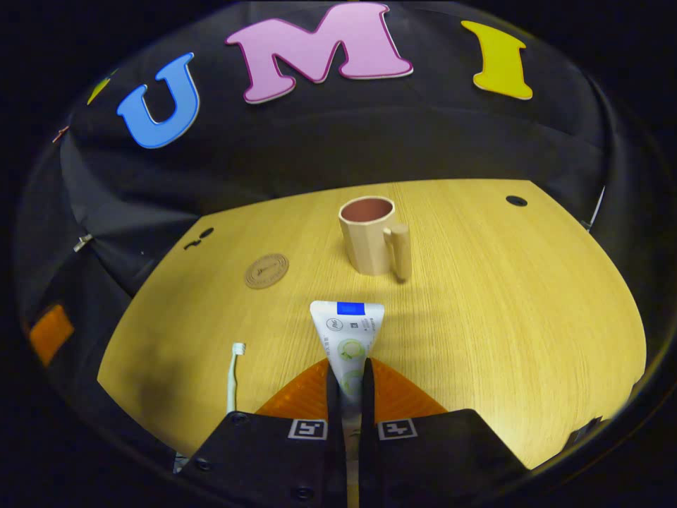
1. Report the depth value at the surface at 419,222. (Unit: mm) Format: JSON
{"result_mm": 412}
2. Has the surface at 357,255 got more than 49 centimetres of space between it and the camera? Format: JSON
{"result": false}
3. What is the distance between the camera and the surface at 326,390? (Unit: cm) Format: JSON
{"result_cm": 9.3}
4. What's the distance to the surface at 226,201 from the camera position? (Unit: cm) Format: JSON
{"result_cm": 66.9}
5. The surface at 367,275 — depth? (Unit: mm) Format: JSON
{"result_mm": 338}
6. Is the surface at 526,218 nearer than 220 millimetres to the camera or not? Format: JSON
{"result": false}
